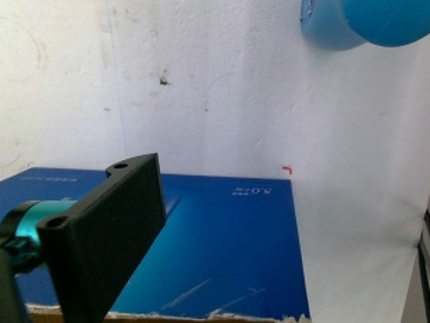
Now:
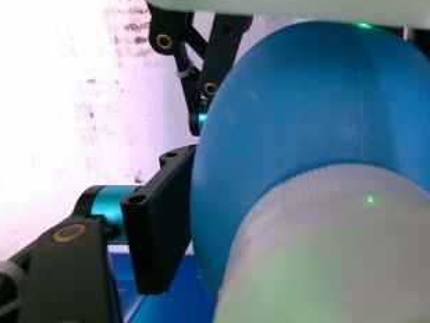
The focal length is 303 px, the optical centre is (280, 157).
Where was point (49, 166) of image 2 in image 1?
[58, 60]
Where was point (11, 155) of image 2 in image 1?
[13, 43]
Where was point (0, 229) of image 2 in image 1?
[0, 138]
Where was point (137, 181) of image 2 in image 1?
[162, 83]
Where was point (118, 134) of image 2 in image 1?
[143, 20]
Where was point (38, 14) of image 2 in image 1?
out of view
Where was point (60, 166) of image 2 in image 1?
[72, 60]
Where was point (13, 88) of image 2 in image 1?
out of view
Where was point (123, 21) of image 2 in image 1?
out of view
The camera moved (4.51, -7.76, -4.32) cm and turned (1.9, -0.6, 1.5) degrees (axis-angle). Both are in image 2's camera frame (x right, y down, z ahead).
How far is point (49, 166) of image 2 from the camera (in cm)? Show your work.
Same point in image 1: (58, 60)
Lens distortion: small
Corrected for the turn = (58, 60) rotated by (-1.9, 0.6, -1.5) degrees = (63, 77)
Disparity in y = 77 − 166 = -89 px
Pixels from centre = 77 − 157 = -80 px
Depth = (focal length × move down − pixels from centre × move ahead) ÷ disparity = (303 × (-7.76) − (-80) × (-4.32)) ÷ (-89) = (-2351.28 − 345.6) ÷ (-89) = -2696.88 ÷ (-89) = 30.3 cm
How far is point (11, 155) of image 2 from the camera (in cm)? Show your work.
Same point in image 1: (13, 43)
Lens distortion: small
Corrected for the turn = (13, 43) rotated by (-1.9, 0.6, -1.5) degrees = (19, 62)
Disparity in y = 62 − 155 = -93 px
Pixels from centre = 62 − 157 = -95 px
Depth = (focal length × move down − pixels from centre × move ahead) ÷ disparity = (303 × (-7.76) − (-95) × (-4.32)) ÷ (-93) = (-2351.28 − 410.4) ÷ (-93) = -2761.68 ÷ (-93) = 29.7 cm
